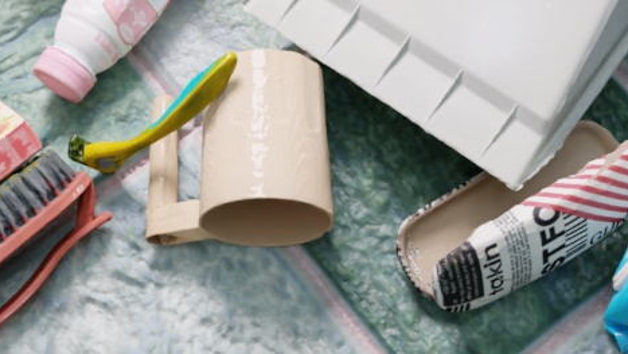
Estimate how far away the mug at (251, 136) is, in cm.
79.2
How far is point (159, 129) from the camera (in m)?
0.77
